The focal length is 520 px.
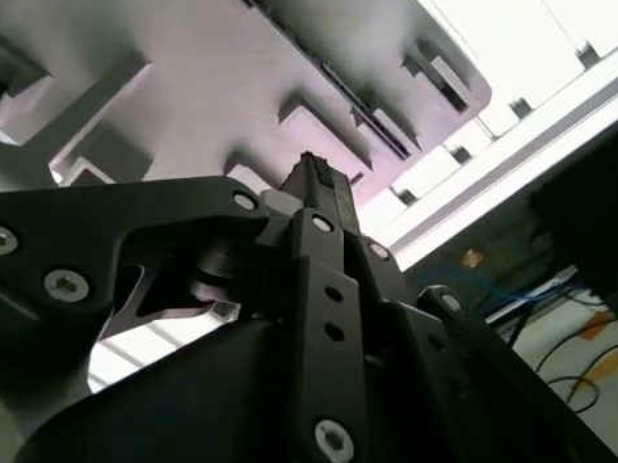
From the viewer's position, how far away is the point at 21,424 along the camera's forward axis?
66mm

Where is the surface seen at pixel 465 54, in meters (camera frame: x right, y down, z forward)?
(0.079, -0.090, 0.266)

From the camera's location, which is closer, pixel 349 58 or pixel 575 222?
pixel 349 58

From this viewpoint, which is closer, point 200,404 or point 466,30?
point 200,404

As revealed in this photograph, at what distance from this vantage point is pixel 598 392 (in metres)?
1.453

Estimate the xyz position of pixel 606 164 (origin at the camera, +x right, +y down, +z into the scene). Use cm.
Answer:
(63.7, -14.4, 114.1)

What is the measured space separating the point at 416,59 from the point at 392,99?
0.023 m

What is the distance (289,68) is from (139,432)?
0.231 m

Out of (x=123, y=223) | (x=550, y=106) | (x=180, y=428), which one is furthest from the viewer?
(x=550, y=106)

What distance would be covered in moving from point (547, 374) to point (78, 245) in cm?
151.5

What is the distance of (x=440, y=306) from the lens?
12.2 centimetres

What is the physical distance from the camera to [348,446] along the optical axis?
0.068m

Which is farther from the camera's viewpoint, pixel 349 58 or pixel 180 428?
pixel 349 58

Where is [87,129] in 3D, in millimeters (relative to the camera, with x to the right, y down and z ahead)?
(-86, -40, 196)

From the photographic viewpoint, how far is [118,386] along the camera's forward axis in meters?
0.068

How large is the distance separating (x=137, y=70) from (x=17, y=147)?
10.9 cm

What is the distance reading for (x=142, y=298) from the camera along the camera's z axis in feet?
0.344

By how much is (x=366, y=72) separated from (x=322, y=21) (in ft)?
0.114

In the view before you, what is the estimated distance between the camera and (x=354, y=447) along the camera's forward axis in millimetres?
68

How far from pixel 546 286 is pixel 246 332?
44.23 inches

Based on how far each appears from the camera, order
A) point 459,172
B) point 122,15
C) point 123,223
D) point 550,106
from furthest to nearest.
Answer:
point 459,172, point 550,106, point 122,15, point 123,223

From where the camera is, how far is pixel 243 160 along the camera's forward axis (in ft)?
0.964

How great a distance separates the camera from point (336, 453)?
0.066 metres
